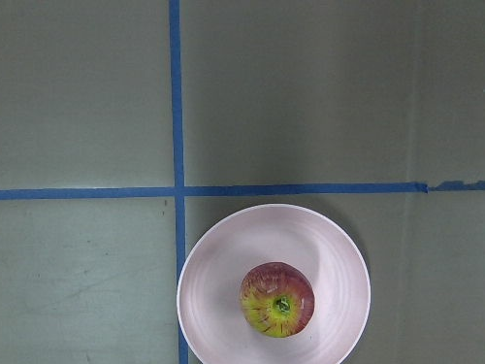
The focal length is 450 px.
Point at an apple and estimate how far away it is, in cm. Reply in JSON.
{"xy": [277, 301], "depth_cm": 41.5}
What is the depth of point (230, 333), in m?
0.492
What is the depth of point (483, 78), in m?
0.452
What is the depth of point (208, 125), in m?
0.456
